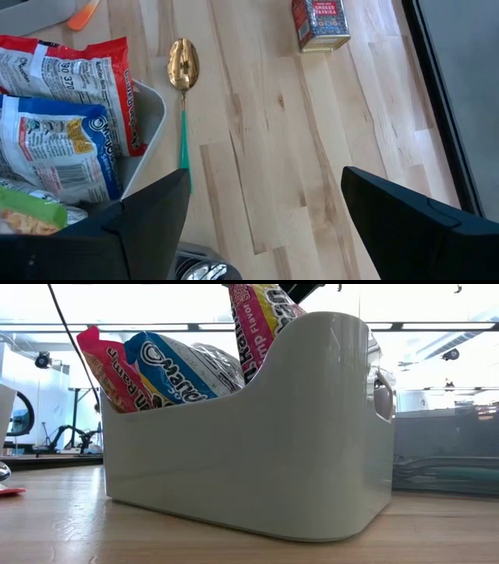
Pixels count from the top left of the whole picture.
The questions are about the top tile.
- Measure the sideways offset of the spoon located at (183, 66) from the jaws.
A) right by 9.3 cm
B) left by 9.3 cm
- B
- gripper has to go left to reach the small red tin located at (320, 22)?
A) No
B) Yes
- A
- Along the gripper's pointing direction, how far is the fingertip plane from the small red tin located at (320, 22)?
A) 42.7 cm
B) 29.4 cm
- B
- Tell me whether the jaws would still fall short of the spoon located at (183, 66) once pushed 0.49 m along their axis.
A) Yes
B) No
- B
